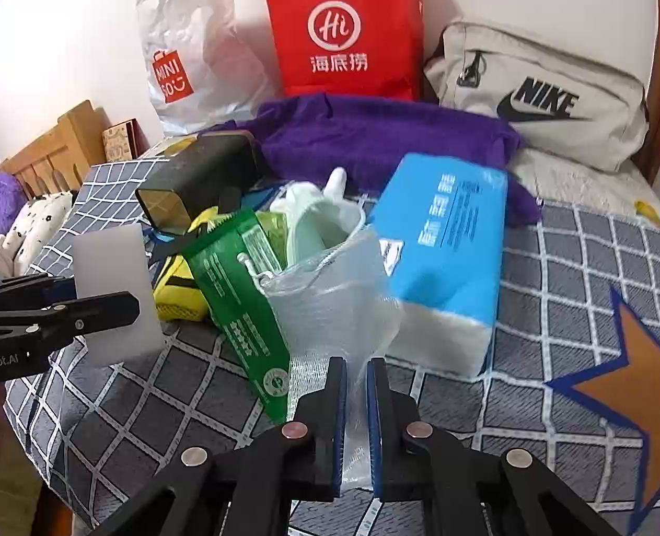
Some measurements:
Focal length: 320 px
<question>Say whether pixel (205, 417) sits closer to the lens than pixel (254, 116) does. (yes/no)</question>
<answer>yes</answer>
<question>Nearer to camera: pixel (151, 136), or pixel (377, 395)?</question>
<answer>pixel (377, 395)</answer>
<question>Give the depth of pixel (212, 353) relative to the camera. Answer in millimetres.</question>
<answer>around 204 mm</answer>
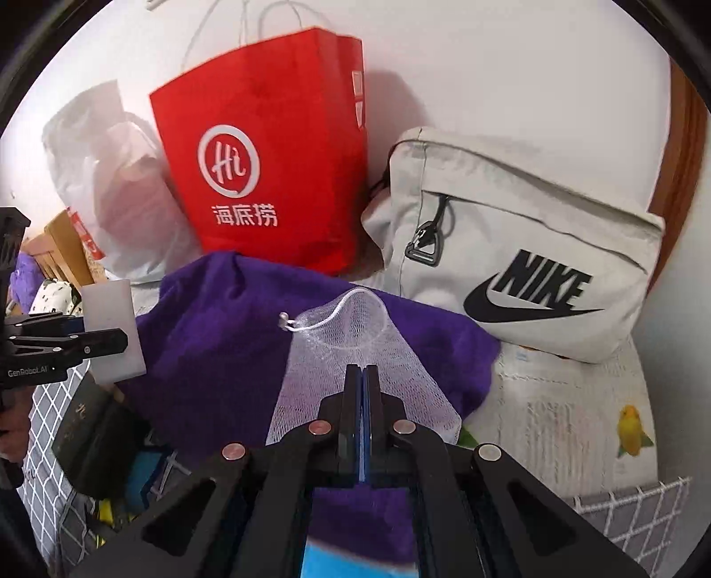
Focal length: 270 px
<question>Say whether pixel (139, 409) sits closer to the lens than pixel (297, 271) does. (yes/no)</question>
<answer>yes</answer>
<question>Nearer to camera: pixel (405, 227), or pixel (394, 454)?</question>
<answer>pixel (394, 454)</answer>
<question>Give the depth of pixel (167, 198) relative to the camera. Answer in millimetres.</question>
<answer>around 307 mm</answer>
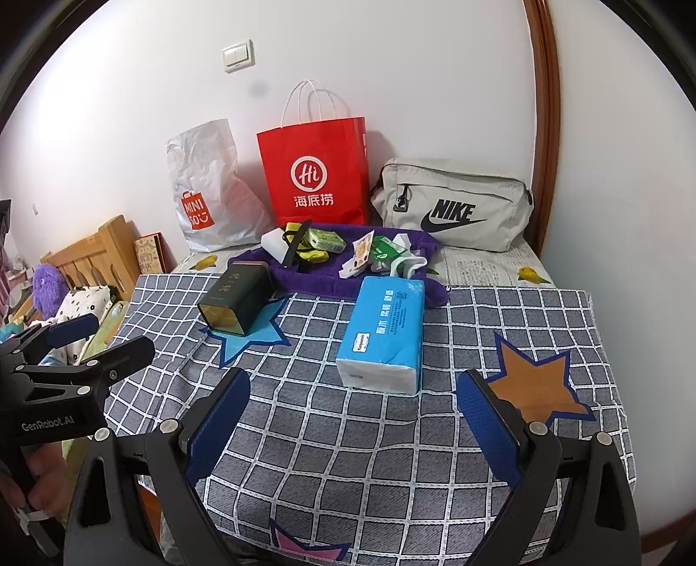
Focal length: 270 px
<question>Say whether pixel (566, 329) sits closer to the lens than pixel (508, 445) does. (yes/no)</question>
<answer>no</answer>
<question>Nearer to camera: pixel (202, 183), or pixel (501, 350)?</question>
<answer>pixel (501, 350)</answer>
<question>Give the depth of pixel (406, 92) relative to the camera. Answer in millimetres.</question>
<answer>around 511 mm</answer>
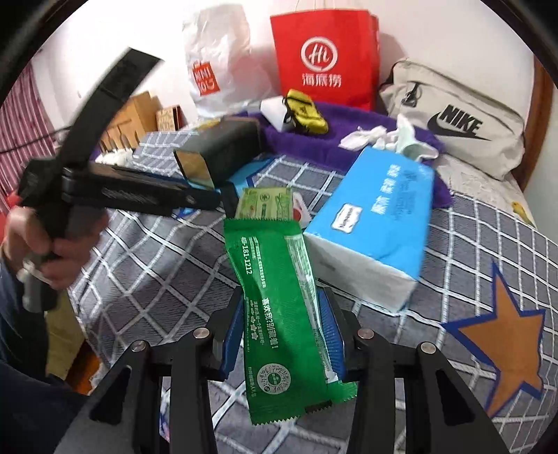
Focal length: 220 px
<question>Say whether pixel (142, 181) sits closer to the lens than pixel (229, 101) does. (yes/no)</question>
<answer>yes</answer>
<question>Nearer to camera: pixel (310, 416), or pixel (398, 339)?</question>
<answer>pixel (310, 416)</answer>
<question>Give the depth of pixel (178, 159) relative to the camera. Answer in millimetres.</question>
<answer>around 287 mm</answer>
